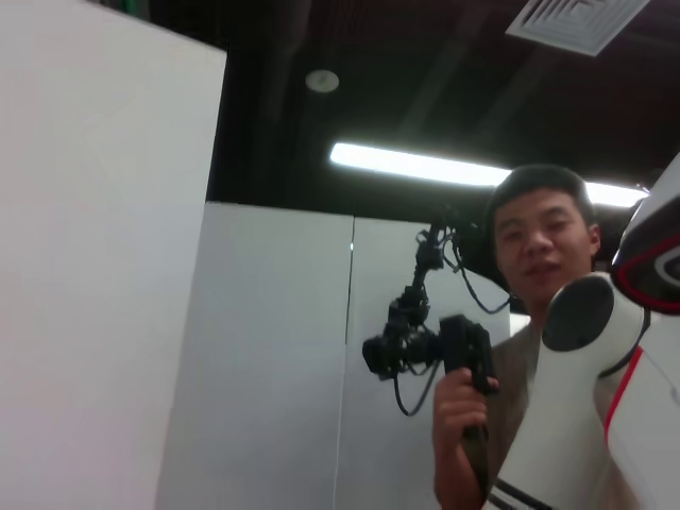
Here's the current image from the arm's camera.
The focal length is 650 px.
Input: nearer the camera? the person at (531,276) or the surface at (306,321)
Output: The person at (531,276).
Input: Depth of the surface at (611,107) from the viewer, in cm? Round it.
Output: About 349 centimetres.
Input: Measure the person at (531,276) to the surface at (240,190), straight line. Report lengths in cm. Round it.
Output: About 343 centimetres.
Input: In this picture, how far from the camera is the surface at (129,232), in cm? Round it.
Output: About 91 centimetres.
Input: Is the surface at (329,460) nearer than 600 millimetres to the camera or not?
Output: No.
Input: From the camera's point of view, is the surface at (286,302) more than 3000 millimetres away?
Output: No.
